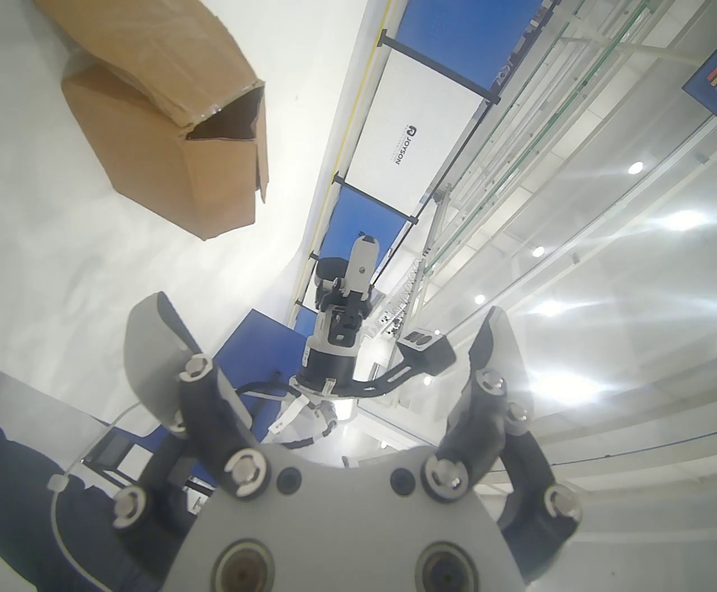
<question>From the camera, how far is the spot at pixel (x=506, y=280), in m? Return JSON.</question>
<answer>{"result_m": 5.038}</answer>
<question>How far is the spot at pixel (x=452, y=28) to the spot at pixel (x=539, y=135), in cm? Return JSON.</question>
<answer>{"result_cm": 320.1}</answer>
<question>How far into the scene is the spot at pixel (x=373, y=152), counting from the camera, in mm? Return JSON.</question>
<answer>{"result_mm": 3023}</answer>
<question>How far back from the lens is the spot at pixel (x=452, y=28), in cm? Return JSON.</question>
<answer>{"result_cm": 207.0}</answer>
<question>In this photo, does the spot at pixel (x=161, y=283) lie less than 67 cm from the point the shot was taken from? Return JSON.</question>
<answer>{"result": true}</answer>
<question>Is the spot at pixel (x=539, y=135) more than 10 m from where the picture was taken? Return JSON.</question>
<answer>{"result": false}</answer>
